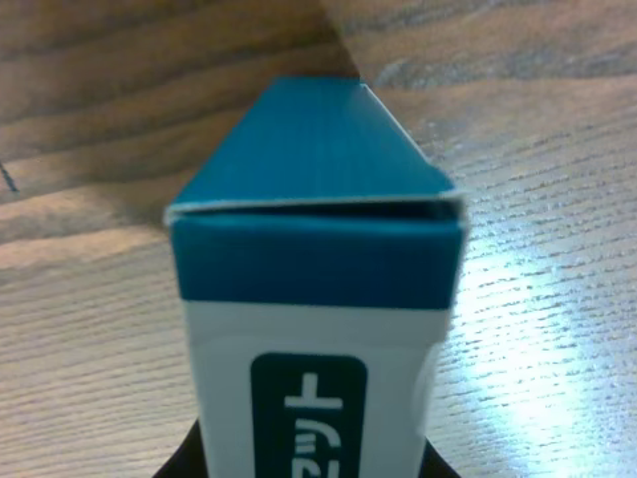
From where the picture was taken, pixel (78, 186) is about 11.1 cm away.
From where the picture was taken, pixel (307, 90) is about 8.9 cm away.
From where the picture was taken, pixel (43, 344) is about 13.5 cm away.
From where the picture was taken, pixel (601, 448) is about 15.0 cm away.
From where the picture was taken, pixel (25, 392) is about 14.4 cm away.
From where the picture was taken, pixel (19, 408) is about 14.7 cm away.
Taking depth into account, pixel (25, 392) and pixel (307, 90) are 13.8 cm apart.
